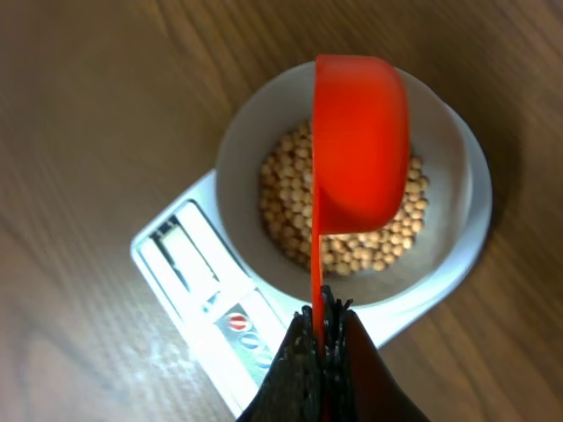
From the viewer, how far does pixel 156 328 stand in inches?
10.84

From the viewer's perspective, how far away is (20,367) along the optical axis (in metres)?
0.295

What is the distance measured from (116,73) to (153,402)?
0.812 ft

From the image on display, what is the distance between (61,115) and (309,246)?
9.34 inches

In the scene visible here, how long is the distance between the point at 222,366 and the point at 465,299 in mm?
160

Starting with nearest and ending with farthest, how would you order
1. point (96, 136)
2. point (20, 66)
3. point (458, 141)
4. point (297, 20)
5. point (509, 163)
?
point (458, 141) → point (509, 163) → point (297, 20) → point (96, 136) → point (20, 66)

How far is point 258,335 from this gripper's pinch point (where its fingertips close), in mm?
152

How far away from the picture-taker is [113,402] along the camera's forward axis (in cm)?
27.6

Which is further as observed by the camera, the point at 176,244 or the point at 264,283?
the point at 176,244

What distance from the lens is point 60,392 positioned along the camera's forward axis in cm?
28.6

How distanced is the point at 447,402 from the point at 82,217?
0.286 m

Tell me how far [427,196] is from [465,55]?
0.121m

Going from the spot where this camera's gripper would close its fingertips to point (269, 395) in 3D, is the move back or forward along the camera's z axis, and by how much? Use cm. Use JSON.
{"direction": "back", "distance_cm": 3.1}

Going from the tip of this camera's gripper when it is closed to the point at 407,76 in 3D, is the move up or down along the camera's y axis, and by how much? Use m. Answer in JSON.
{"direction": "up", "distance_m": 0.097}

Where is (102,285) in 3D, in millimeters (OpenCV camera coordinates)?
(-130, 54, 289)

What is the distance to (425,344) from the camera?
23.4cm

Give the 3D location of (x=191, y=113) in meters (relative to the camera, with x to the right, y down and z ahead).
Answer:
(-0.066, -0.073, 0.291)

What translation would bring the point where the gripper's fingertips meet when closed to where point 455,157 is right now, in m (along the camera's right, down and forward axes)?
(0.073, -0.059, 0.075)

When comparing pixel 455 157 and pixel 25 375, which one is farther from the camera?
pixel 25 375

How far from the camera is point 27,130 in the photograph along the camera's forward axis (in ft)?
1.052

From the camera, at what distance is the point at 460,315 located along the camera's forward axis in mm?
232

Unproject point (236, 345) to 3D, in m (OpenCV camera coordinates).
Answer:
(-0.028, 0.085, 0.244)

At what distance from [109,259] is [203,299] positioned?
8.7cm

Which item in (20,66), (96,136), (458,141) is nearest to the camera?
(458,141)

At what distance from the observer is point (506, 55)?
0.245 meters

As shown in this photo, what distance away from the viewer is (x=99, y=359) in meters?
0.282

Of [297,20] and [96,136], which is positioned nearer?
[297,20]
